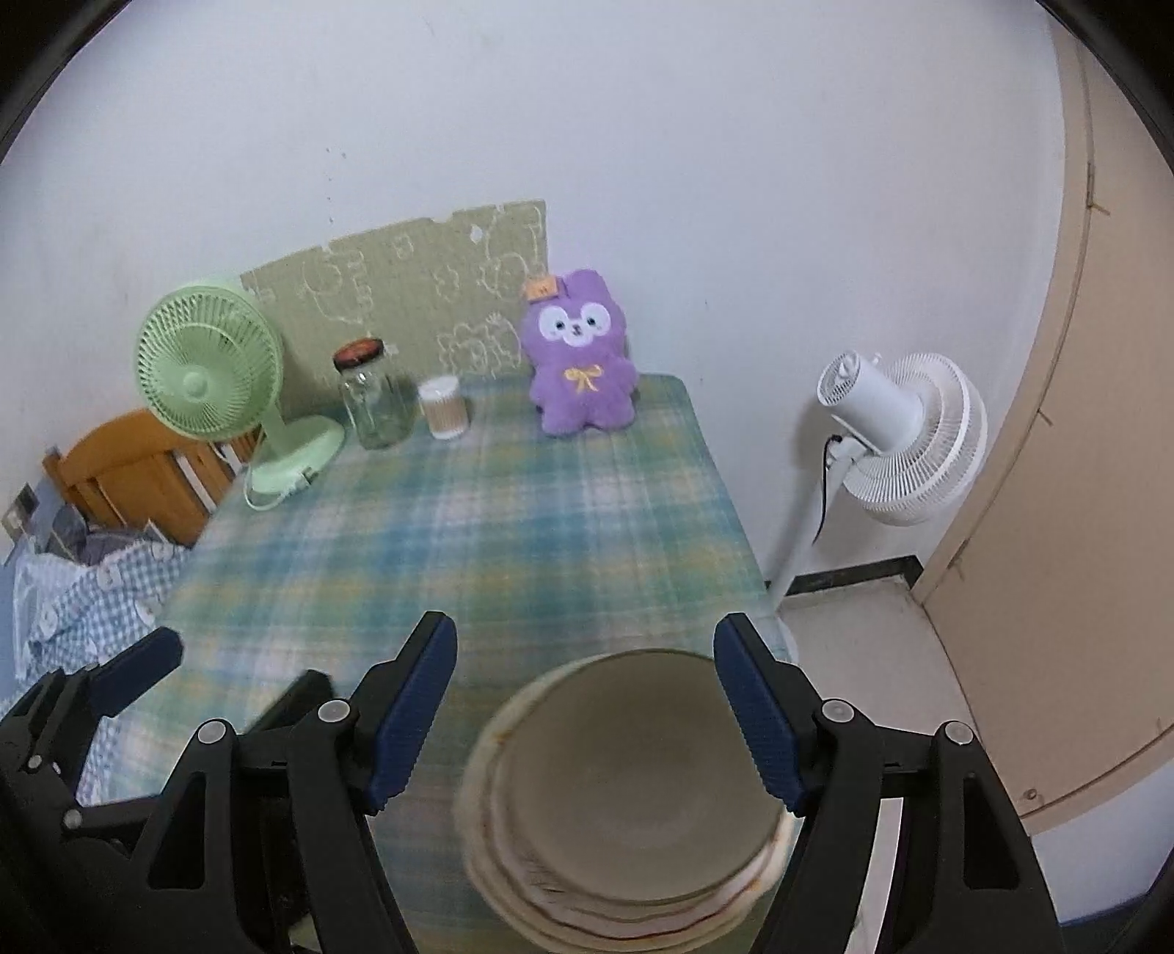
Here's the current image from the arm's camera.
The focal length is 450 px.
Comparing the green fan at column 210, row 352 and the purple plush toy, the more distant object is the purple plush toy.
Side to side, the width of the purple plush toy is about 5 inches.
Measured from the camera, the plaid cloth at column 585, row 544 is 17 inches away.
